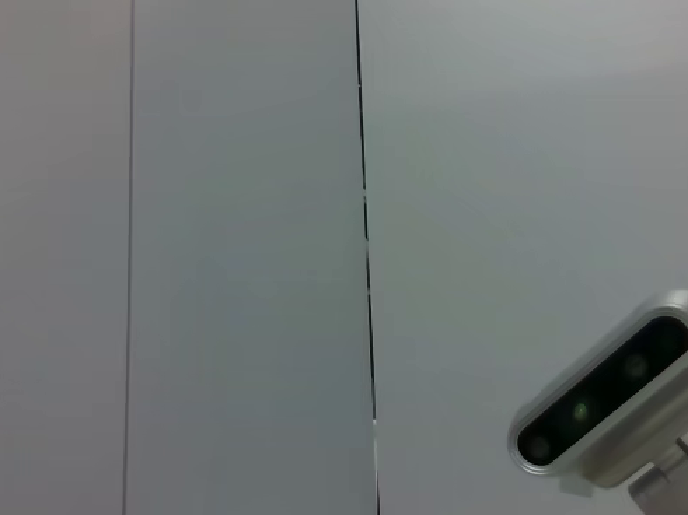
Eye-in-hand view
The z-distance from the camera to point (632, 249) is 81.1 cm.
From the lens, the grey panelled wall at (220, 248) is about 65.8 cm away.
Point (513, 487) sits 83.7 cm from the camera.
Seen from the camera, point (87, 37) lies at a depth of 54.1 cm.
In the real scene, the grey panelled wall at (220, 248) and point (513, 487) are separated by 38.9 cm, point to point.
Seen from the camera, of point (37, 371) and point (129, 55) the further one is point (129, 55).
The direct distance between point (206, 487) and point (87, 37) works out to 32.2 cm.
